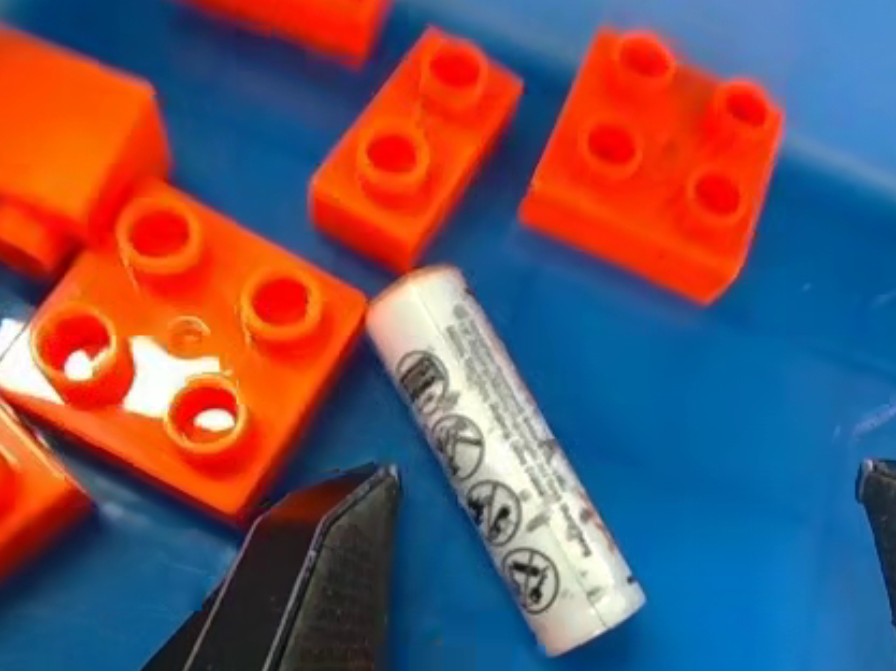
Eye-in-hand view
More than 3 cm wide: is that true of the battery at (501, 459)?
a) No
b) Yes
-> a
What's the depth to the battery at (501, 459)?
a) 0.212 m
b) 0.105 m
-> b
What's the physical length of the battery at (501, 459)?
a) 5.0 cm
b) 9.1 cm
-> a
